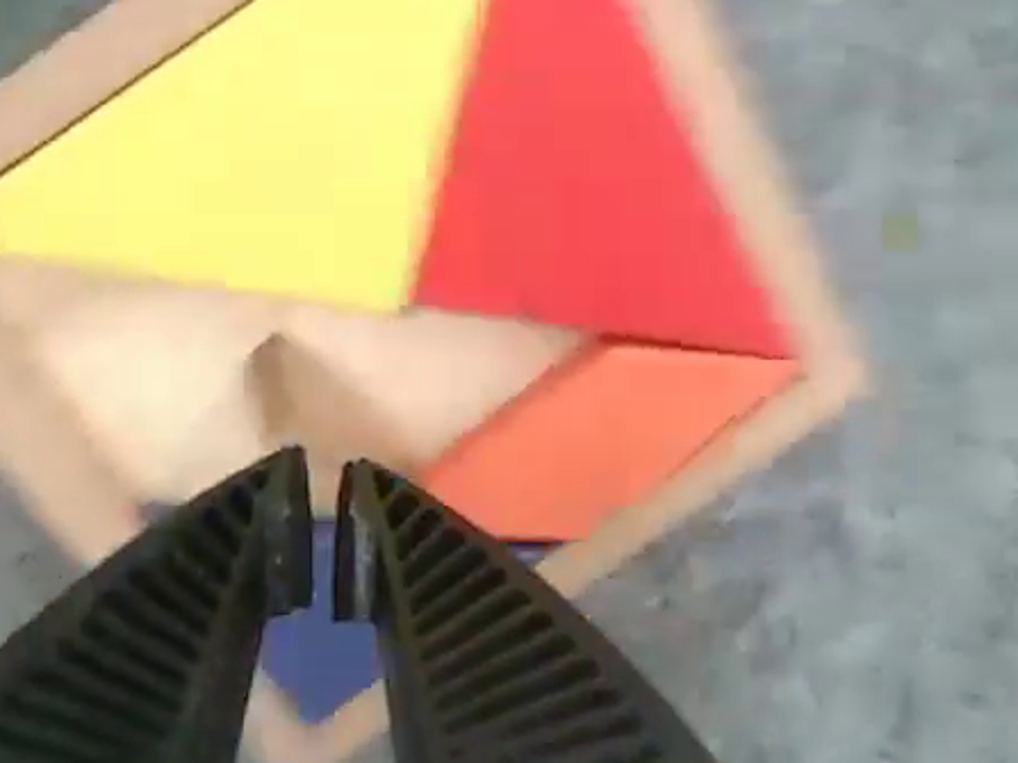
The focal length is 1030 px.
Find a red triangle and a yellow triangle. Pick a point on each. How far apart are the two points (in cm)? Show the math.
Red triangle: pixel (581, 219), depth: about 16.9 cm
Yellow triangle: pixel (267, 162), depth: about 15.3 cm
Difference in the image plane: about 5.0 cm
Depth difference = 16.9 - 15.3 = 1.6 cm
Straight-line distance = sqrt(difference in the image plane^2 + depth difference^2) = sqrt(5.0^2 + 1.6^2) = 5.2 cm
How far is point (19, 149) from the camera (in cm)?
14.8
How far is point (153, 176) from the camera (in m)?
0.150
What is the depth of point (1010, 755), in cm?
24.5
